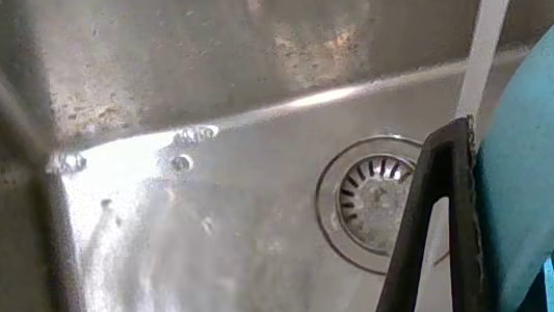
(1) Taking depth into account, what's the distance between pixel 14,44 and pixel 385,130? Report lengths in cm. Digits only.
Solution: 25.7
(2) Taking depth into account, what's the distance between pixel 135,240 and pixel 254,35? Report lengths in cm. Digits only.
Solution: 16.3
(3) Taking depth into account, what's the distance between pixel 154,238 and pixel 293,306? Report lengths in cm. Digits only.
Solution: 10.8
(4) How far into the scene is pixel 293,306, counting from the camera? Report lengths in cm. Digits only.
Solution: 46.7
